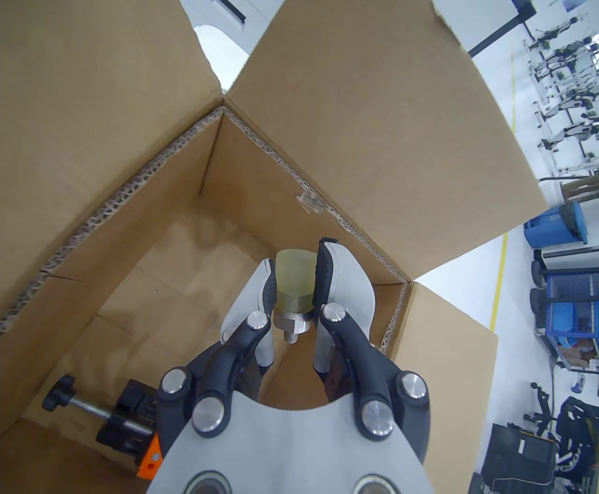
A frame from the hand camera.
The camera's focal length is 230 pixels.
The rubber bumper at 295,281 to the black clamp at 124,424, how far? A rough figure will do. Approximately 236 mm
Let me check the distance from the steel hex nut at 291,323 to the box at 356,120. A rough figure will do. Approximately 136 mm
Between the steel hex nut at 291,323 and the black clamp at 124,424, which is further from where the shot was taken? The black clamp
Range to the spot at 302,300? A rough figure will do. Approximately 121 mm
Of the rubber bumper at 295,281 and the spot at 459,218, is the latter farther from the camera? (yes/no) Yes
